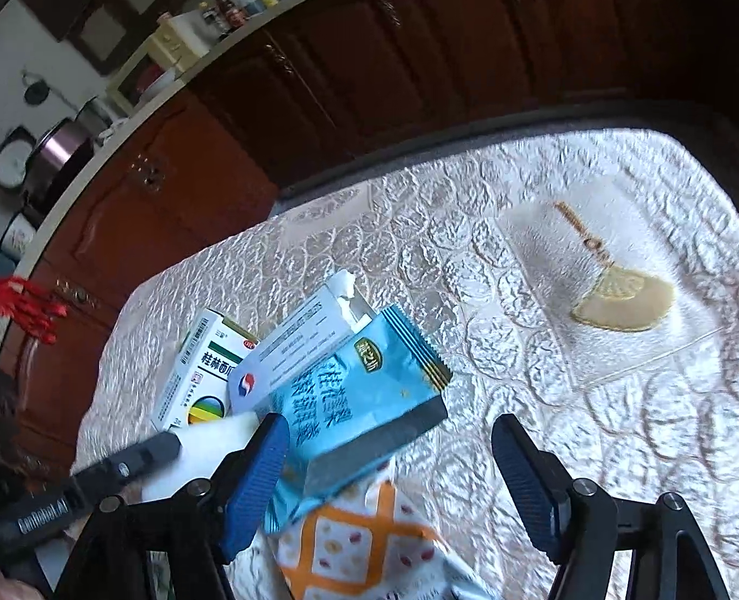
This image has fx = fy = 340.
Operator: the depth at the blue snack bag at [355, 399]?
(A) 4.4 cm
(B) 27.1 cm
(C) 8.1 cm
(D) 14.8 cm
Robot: (D) 14.8 cm
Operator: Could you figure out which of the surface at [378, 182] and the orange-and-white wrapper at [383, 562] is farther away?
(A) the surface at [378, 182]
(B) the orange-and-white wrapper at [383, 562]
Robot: (A) the surface at [378, 182]
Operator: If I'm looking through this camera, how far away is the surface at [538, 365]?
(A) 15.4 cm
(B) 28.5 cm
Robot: (A) 15.4 cm
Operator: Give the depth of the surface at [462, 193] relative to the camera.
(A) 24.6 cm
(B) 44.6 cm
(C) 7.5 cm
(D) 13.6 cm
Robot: (A) 24.6 cm
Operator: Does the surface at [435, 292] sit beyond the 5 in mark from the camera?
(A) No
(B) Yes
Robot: (B) Yes
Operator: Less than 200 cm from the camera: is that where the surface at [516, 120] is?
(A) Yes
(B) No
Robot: (A) Yes
